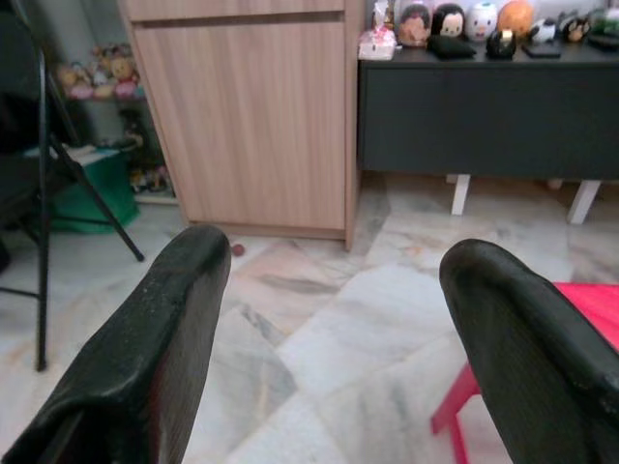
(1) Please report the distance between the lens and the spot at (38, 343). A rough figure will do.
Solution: I'd estimate 91 centimeters.
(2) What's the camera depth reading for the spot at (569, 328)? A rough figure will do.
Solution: That's 6 centimeters.
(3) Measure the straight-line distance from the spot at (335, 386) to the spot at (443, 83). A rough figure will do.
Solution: About 81 centimeters.
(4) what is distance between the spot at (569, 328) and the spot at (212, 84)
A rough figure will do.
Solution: I'd say 105 centimeters.
